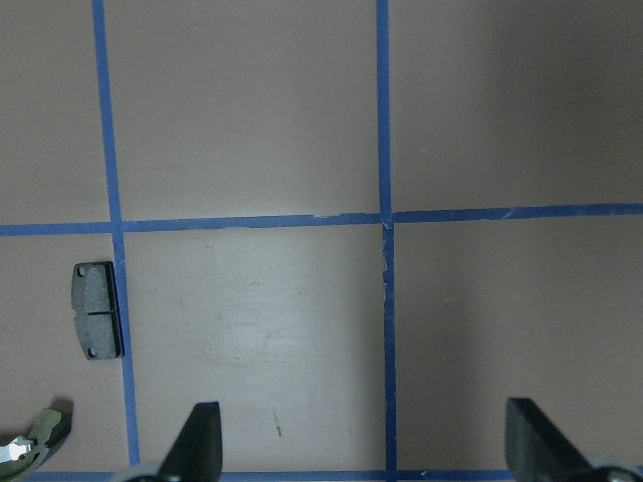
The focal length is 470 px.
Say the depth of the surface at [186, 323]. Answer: approx. 42.5 centimetres
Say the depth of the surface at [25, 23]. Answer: approx. 40.2 centimetres
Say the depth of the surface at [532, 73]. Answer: approx. 38.7 centimetres
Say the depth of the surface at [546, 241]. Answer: approx. 40.2 centimetres
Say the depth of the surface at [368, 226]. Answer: approx. 40.7 centimetres
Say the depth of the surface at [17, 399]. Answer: approx. 44.1 centimetres
